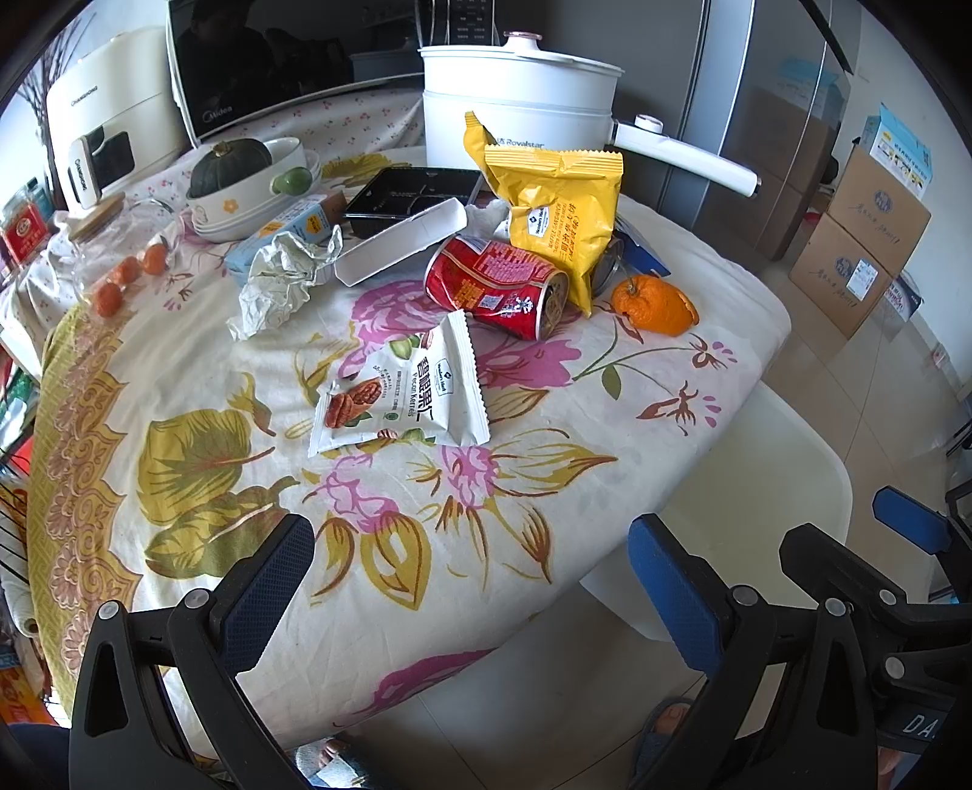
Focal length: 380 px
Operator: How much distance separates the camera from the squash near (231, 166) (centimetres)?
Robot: 27.2 cm
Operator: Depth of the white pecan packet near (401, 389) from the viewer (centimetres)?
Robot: 22.1 cm
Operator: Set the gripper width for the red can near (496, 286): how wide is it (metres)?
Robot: 0.091 m
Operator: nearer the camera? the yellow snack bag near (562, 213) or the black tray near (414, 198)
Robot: the yellow snack bag
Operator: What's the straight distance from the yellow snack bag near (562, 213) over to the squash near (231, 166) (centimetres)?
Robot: 34.5 cm
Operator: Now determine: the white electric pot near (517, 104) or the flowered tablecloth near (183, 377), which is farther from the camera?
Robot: the white electric pot
